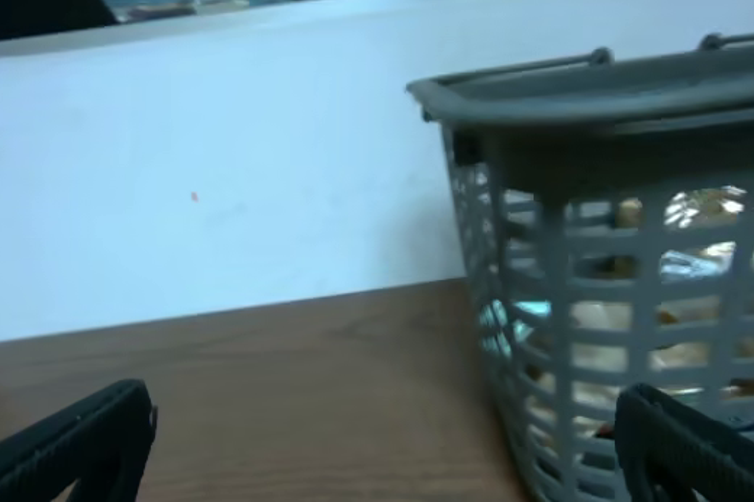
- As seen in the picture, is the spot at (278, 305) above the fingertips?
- Yes
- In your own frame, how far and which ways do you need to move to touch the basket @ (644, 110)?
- Right by 82mm, up by 44mm, forward by 81mm
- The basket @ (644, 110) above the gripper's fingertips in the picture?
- Yes
